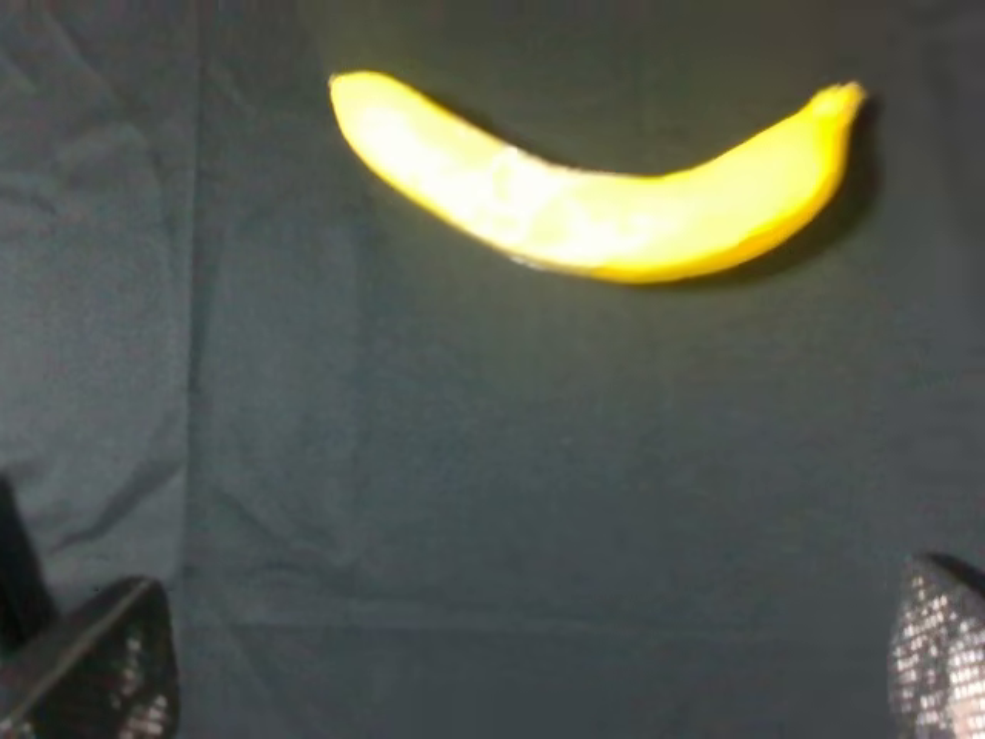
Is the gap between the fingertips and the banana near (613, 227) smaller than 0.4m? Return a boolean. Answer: True
